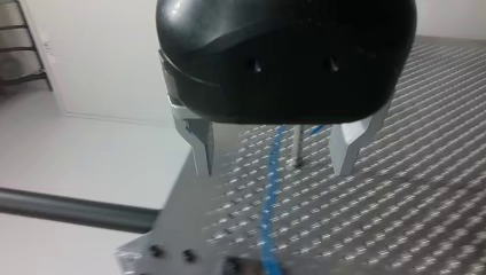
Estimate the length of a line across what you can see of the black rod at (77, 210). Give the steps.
Real size ≈ 2.8 cm
Opposite edges: (75, 224), (79, 199)
Size in pixels = √((79 - 75)² + (224 - 199)²) = 25 px
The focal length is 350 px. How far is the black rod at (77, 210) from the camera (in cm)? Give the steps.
Depth = focal length · real size / size in pixels = 350 · 2.8 / 25 = 39.2 cm
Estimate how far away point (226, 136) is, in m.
0.465
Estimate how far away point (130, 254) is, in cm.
33.3
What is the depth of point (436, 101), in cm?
55.3
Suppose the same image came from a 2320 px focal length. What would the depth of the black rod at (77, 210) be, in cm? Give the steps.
Depth = focal length · real size / size in pixels = 2320 · 2.8 / 25 = 259.8 cm
